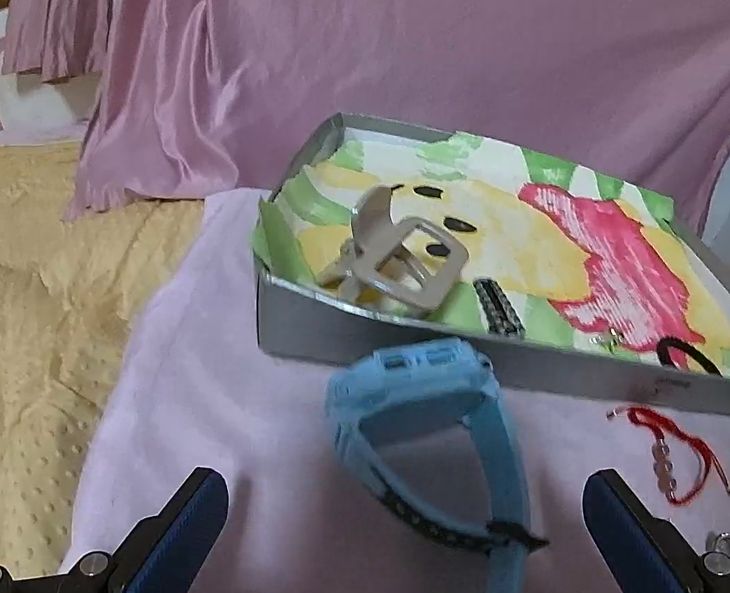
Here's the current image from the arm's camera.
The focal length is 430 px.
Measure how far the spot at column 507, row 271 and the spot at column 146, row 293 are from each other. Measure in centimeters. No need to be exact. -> 49 centimetres
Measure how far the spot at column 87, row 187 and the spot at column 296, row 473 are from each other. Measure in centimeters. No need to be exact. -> 83 centimetres
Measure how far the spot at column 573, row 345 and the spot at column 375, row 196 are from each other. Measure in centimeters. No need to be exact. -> 12 centimetres
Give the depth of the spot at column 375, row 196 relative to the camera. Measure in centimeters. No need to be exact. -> 18 centimetres
